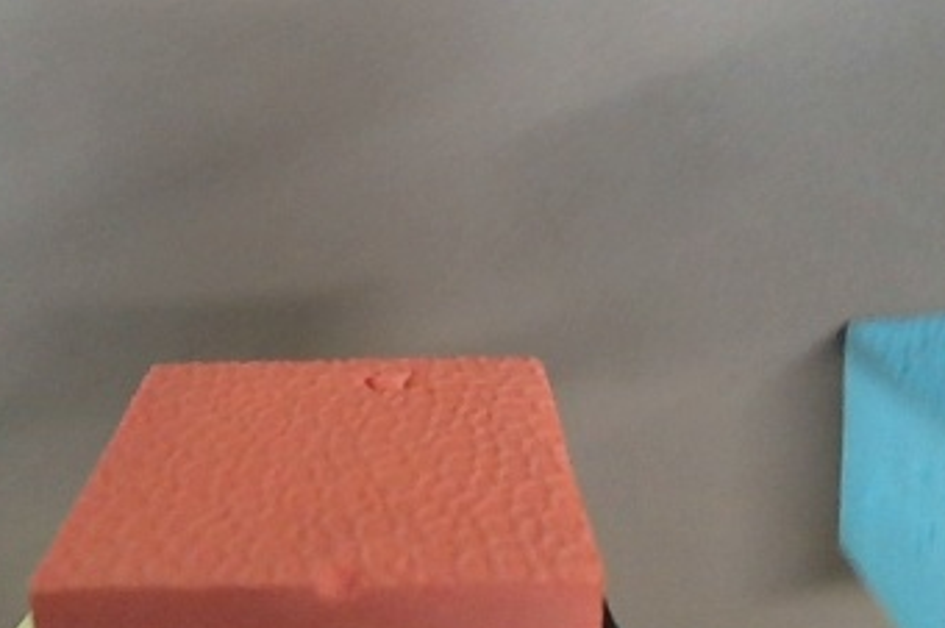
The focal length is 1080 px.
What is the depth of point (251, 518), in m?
0.123
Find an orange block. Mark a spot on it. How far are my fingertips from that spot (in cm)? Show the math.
Where the fingertips would meet: at (344, 571), depth ≈ 16.4 cm
Orange block: at (318, 584), depth ≈ 11.2 cm
Ahead = object depth - fingertip depth = 11.2 - 16.4 = -5.2 cm
Right of the fingertips ≈ 0.1 cm
Down from the fingertips ≈ -1.7 cm
Distance = sqrt(ahead^2 + right^2 + down^2) = sqrt((-5.2)^2 + 0.1^2 + (-1.7)^2) = 5.5 cm
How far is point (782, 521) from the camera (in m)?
0.270
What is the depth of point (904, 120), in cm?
24.2
